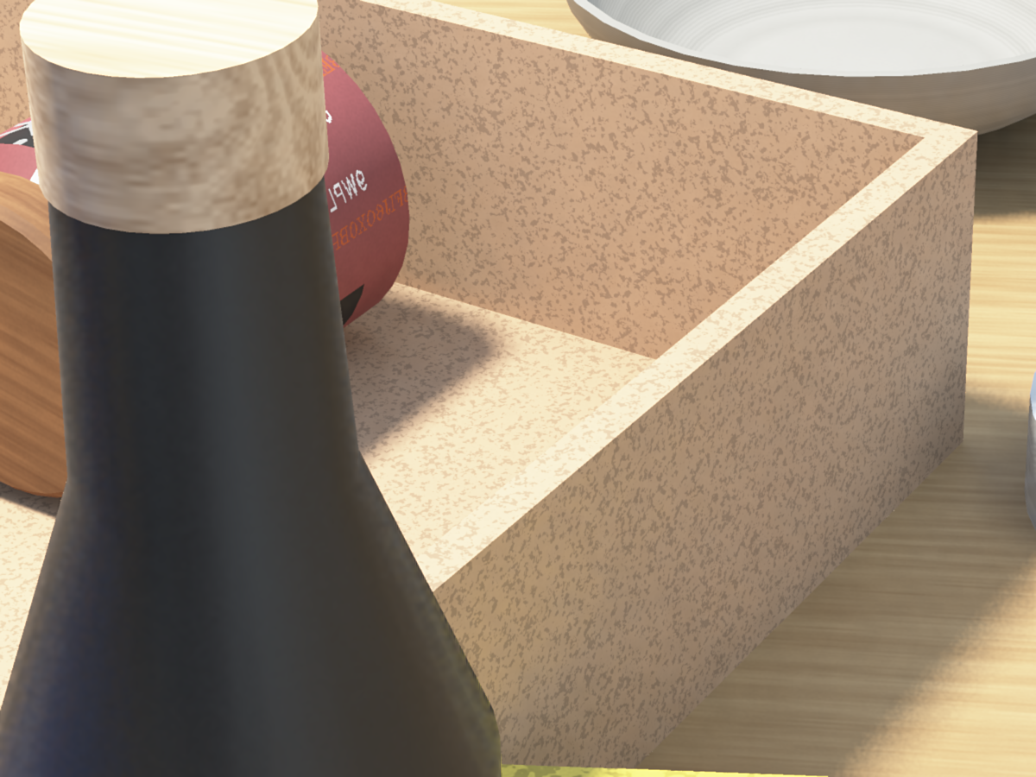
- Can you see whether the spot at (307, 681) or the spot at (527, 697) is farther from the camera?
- the spot at (527, 697)
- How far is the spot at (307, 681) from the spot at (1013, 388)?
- 38.7 cm
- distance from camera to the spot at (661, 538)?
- 56.1 cm
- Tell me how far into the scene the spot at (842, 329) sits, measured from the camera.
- 60.4 cm
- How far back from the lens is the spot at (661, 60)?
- 67.0 cm
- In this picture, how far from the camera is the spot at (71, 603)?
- 33.3 cm
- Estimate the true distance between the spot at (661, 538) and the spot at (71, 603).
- 24.1 cm
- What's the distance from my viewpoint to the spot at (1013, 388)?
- 69.2 cm
